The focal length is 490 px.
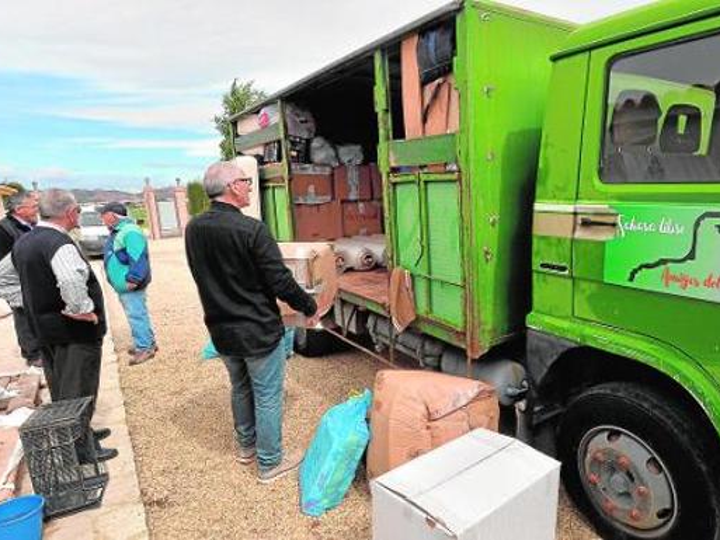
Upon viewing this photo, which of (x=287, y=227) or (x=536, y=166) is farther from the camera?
(x=287, y=227)

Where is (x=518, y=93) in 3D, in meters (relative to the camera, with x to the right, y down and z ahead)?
(0.86, -0.96, 2.64)

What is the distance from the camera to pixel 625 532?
2.29 m

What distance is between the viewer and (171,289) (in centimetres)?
1031

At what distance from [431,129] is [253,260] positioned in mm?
1305

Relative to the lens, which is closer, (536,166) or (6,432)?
(536,166)

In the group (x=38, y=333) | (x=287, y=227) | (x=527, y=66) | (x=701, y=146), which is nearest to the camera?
(x=701, y=146)

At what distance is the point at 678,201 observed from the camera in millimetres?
1882

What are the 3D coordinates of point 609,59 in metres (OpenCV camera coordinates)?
(1.09, -0.92, 2.10)

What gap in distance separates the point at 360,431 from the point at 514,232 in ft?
4.77

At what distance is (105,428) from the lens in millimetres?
4086

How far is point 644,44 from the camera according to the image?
197 cm

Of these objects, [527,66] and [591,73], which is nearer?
[591,73]

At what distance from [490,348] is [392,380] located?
62cm

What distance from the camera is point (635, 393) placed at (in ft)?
7.07

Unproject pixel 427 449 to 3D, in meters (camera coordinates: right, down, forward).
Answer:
(0.36, 0.96, 2.61)

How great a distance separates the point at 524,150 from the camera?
268 cm

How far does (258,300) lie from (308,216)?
7.75 ft

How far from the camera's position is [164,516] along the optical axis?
293cm

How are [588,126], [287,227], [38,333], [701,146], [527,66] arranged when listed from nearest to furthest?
[701,146] < [588,126] < [527,66] < [38,333] < [287,227]

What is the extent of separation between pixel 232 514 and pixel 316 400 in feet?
5.06

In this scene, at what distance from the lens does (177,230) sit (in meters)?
24.2

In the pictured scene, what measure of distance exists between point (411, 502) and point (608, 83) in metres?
1.96
